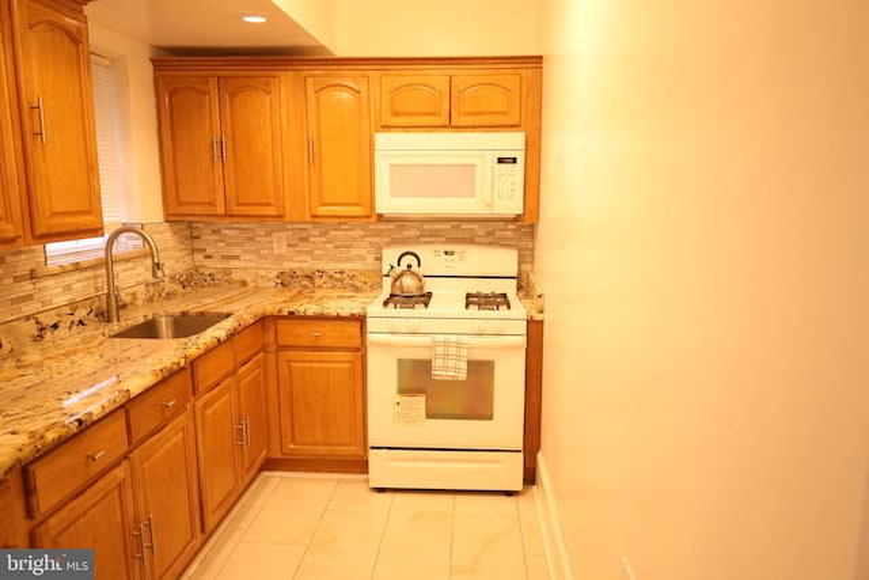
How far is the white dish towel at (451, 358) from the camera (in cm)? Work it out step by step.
Edges: (449, 335), (449, 380)
True size ≈ 21.3 cm
Size in the image = 380 − 335 = 45 px
Focal length ≈ 570 px
Depth = focal length × true size / size in the image = 570 × 21.3 / 45 = 269.8 cm
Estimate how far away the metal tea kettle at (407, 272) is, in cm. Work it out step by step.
Edges: (408, 249), (408, 296)
True size ≈ 25.0 cm
Size in the image = 296 − 249 = 47 px
Depth = focal length × true size / size in the image = 570 × 25.0 / 47 = 303.2 cm
